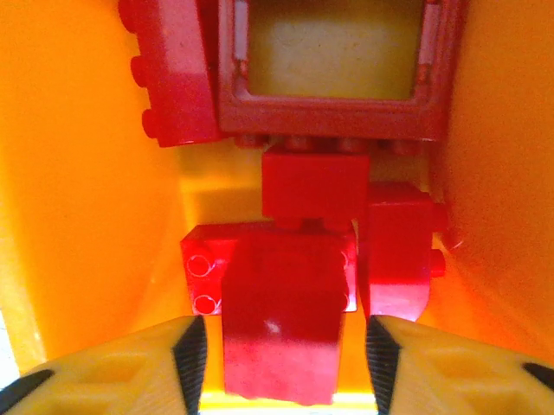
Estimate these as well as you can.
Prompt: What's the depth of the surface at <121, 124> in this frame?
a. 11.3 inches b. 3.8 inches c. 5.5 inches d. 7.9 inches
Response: b. 3.8 inches

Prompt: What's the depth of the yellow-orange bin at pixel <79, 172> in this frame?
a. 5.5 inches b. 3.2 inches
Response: b. 3.2 inches

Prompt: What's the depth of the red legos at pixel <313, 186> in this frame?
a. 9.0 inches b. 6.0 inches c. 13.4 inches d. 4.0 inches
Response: d. 4.0 inches

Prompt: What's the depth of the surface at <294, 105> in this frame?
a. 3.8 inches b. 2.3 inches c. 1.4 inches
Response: a. 3.8 inches

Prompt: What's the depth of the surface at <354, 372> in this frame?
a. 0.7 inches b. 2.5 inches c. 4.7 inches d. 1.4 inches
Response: c. 4.7 inches

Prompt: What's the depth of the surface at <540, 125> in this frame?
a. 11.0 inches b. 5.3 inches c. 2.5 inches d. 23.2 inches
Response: c. 2.5 inches

